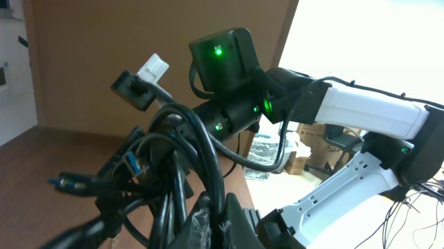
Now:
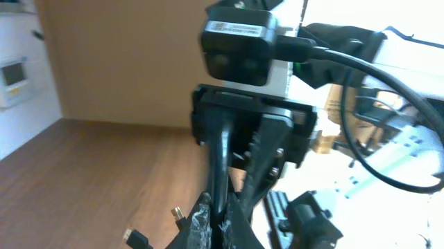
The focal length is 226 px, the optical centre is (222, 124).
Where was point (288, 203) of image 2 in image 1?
[259, 221]
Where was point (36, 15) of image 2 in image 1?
[23, 22]
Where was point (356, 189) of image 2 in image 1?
[316, 208]
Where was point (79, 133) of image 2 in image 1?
[56, 141]
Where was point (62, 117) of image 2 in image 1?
[37, 124]
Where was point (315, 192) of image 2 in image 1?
[281, 210]
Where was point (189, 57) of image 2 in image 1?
[174, 75]
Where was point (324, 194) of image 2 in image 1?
[289, 212]
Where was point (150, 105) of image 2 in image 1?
[132, 118]
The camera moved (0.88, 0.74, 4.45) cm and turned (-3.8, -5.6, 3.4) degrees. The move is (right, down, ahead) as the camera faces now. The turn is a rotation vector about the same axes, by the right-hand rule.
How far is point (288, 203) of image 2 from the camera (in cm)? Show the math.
Same point in image 1: (259, 221)
Lens distortion: small
Without the rotation = (259, 221) rotated by (3.8, 5.6, -3.4) degrees = (286, 203)
Parallax in x = 286 - 288 = -2 px, too small to triangulate
Depth by eye ~ 40.7 cm
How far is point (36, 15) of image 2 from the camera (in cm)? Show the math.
Same point in image 1: (23, 22)
Lens distortion: small
Without the rotation = (23, 22) rotated by (3.8, 5.6, -3.4) degrees = (49, 23)
Parallax in x = 49 - 36 = 13 px
Pixels from centre = 49 - 222 = -173 px
Depth = (focal length * move right - pixels from centre * move ahead) / parallax = (226 * 0.88 - (-173) * 4.45) / 13 = (198.88 - (-769.85)) / 13 = 968.73 / 13 = 74.5 cm
